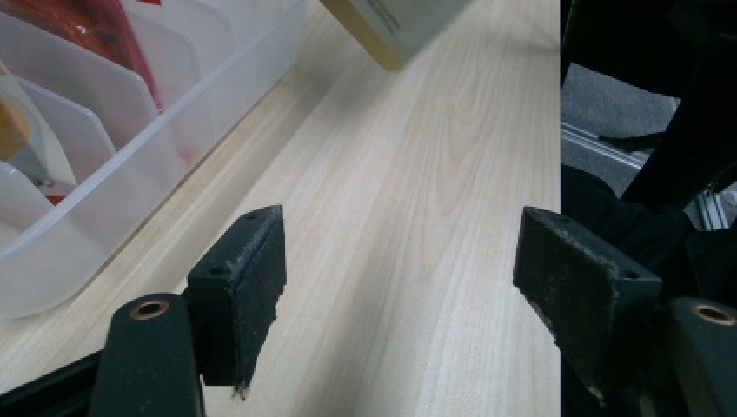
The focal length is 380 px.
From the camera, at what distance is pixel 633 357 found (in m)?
0.065

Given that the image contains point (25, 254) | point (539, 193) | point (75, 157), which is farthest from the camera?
point (539, 193)

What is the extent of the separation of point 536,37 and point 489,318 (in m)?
0.287

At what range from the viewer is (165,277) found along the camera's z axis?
15.9 cm

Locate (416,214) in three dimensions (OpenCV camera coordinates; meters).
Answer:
(0.027, 0.004, 0.202)

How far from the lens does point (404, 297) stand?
17.4 cm

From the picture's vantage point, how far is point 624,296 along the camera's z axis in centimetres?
6.2

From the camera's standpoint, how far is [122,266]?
0.158 meters

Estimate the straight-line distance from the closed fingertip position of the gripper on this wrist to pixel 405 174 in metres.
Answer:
0.109

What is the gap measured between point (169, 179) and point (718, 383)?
0.598 feet

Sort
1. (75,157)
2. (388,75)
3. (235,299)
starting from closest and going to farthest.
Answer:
(235,299) < (75,157) < (388,75)

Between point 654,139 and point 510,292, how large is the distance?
4.313ft

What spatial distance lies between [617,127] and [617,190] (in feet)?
0.964

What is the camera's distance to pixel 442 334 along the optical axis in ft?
0.548

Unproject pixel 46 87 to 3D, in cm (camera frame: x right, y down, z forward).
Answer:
(-13.1, -4.9, 15.3)

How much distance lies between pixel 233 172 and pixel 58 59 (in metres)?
0.082

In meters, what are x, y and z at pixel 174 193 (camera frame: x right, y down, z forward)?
(-0.094, -0.007, 0.183)

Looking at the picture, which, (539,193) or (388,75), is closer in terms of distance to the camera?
(539,193)

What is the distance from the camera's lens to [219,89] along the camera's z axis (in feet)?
0.550

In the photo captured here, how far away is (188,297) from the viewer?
70 millimetres

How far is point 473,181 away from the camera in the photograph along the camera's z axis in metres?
0.224

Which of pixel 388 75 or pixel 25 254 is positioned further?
pixel 388 75

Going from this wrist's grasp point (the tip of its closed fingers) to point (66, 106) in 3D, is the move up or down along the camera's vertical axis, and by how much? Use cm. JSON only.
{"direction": "up", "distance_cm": 3.9}

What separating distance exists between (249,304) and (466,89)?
0.248 metres

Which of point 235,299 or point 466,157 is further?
point 466,157

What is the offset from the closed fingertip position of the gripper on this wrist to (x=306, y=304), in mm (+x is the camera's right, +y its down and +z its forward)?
(-37, 35, 51)

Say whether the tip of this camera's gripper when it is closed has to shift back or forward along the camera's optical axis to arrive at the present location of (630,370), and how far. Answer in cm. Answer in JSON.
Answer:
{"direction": "back", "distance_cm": 4.6}
